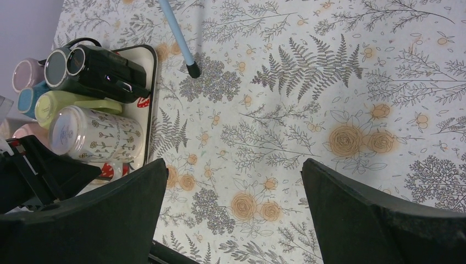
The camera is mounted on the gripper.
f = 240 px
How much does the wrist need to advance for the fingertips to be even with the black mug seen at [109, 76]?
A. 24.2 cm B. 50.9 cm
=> A. 24.2 cm
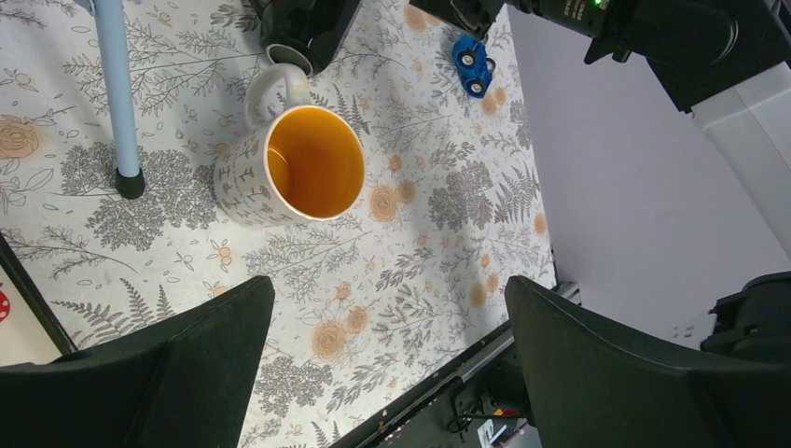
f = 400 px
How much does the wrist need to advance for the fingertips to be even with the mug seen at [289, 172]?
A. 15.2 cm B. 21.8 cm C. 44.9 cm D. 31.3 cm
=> B. 21.8 cm
